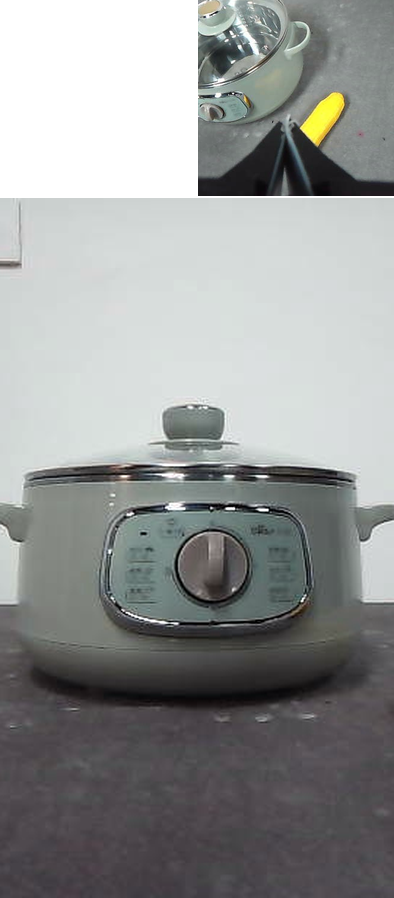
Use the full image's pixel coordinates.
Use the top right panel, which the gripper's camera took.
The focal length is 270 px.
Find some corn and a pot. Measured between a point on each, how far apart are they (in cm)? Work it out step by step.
Corn: pixel (323, 117), depth ≈ 44.3 cm
Pot: pixel (272, 85), depth ≈ 45.0 cm
Offset across the image ≈ 9.9 cm
Depth offset = 45.0 - 44.3 = 0.7 cm
Straight-line distance = √(offset across the image² + depth offset²) = √(9.9² + 0.7²) = 9.9 cm
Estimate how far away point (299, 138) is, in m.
0.108
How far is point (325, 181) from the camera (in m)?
0.068
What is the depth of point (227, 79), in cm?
41.5
